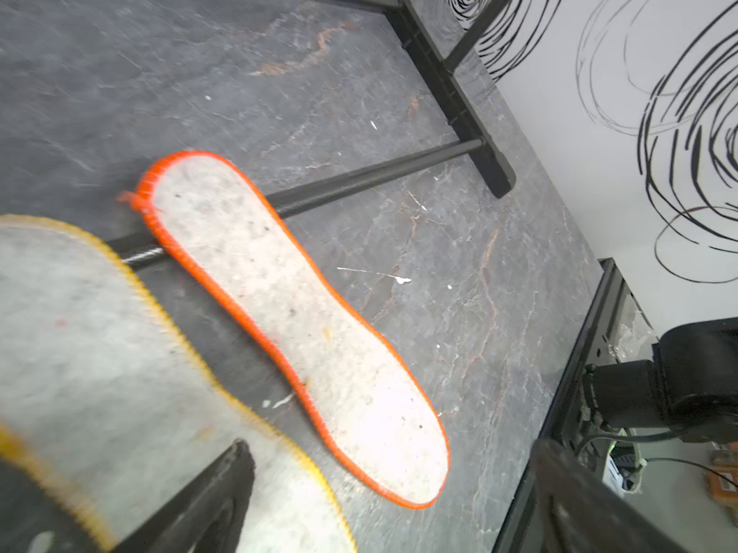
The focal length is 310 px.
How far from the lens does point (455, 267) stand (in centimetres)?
29.7

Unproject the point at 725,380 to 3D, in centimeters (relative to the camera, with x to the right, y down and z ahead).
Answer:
(28.7, 7.8, 22.6)

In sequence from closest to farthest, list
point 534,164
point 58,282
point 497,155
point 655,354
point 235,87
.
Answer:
point 58,282 < point 235,87 < point 655,354 < point 497,155 < point 534,164

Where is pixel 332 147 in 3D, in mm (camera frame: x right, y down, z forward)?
(-29, -102, 265)

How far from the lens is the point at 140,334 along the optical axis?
0.141 meters

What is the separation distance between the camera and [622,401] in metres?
0.294

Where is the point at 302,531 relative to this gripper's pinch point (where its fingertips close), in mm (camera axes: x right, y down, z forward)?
(-40, 68, 61)

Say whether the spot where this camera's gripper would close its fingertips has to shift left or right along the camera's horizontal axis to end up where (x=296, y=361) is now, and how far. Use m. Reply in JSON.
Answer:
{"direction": "left", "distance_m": 0.048}

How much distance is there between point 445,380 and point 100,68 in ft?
0.955

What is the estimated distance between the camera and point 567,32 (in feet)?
1.528

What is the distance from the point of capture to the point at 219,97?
0.737 ft

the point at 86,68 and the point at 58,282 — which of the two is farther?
the point at 86,68

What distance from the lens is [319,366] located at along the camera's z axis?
0.186 metres

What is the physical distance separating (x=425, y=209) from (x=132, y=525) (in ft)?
0.904

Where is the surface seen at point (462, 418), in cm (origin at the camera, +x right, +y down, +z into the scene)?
(7.4, 10.5, 23.8)

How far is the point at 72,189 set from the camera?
16.4cm

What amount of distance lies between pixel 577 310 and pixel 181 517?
1.526ft

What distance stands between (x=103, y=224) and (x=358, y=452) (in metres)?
0.177

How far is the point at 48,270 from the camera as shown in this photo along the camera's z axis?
12.3 cm

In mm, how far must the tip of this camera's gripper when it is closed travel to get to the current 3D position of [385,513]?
125

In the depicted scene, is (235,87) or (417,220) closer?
(235,87)

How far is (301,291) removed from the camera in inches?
7.47

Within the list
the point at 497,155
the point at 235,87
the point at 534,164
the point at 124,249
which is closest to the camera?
the point at 124,249

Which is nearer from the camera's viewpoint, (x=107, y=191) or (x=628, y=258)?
(x=107, y=191)

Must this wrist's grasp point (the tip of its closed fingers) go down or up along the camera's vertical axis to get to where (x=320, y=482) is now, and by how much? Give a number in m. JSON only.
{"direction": "down", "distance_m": 0.053}

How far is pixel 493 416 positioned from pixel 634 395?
0.526ft

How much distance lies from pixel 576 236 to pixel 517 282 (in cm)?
22.7
